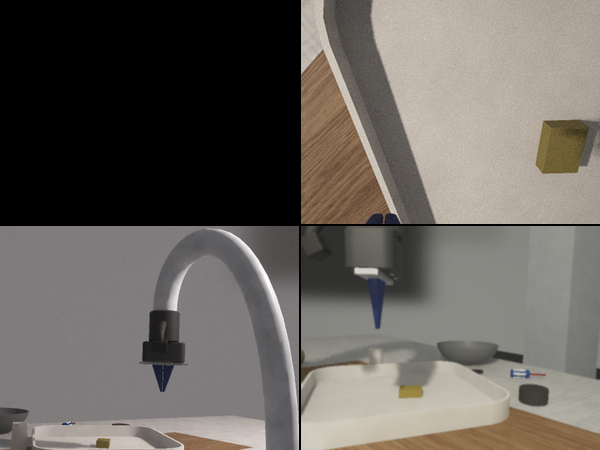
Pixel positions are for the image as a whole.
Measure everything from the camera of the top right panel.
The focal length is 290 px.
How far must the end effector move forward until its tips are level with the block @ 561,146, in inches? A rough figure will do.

4 inches ahead.

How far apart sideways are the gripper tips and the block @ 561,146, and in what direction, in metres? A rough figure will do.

My estimate is 0.12 metres to the right.

